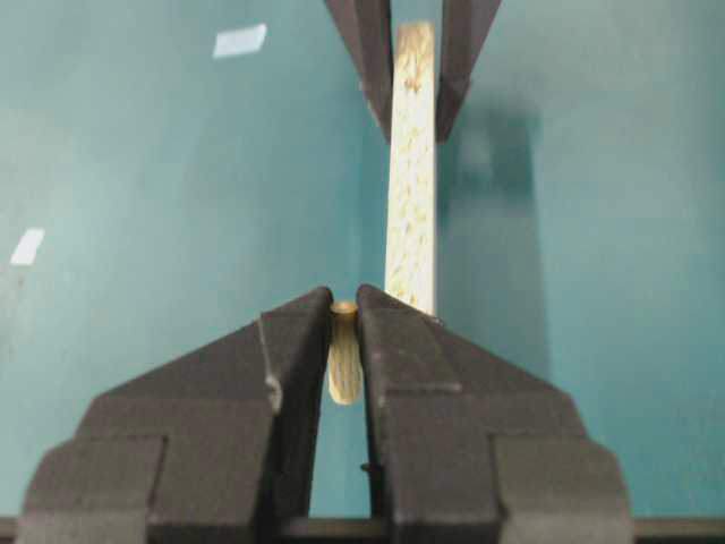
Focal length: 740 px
Checking: how far is the wooden board near (410, 170) from my camera right now?
Measured from the camera, the wooden board near (410, 170) is 25.5 cm away.
Checking: how far is the rod near (342, 365) from my camera right now?
Measured from the camera, the rod near (342, 365) is 15.9 cm away.
Checking: how far is the spot at pixel (428, 518) from my camera right now?
Measured from the camera, the spot at pixel (428, 518) is 7.7 cm away.
Checking: how far is the spot at pixel (86, 444) from my camera right now?
Measured from the camera, the spot at pixel (86, 444) is 8.1 cm away.
